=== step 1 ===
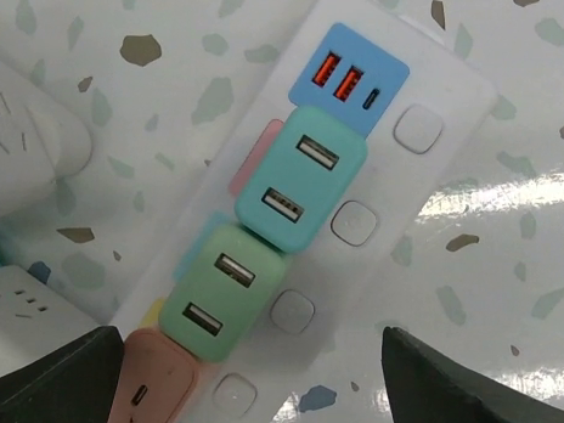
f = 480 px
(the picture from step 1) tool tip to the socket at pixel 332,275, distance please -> Approx. 0.051 meters
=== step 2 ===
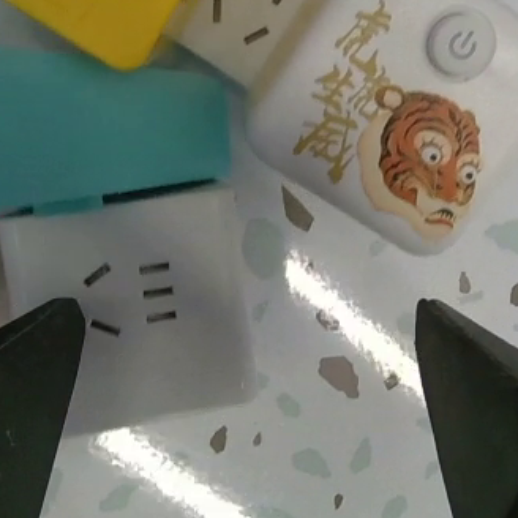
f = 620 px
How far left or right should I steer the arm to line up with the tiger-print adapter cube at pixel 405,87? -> 0.035 meters to the right
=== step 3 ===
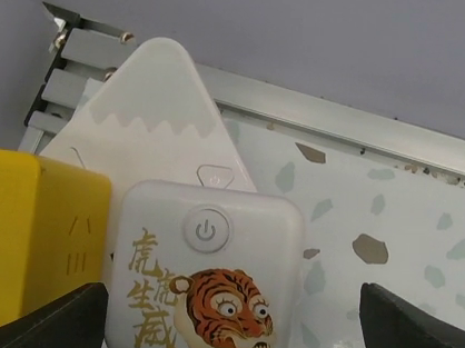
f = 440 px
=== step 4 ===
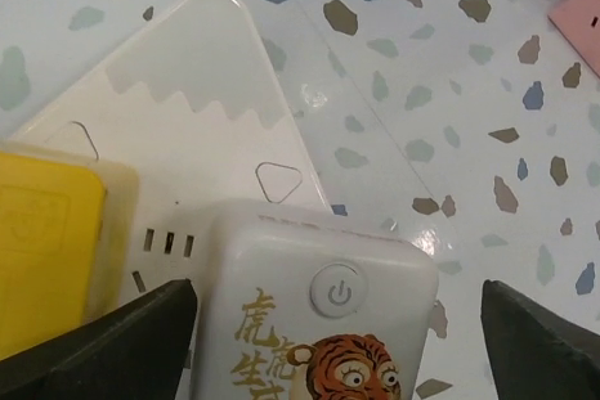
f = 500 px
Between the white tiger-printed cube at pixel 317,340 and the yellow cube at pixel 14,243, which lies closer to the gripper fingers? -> The white tiger-printed cube
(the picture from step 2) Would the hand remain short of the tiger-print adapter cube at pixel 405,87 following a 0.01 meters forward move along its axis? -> Yes
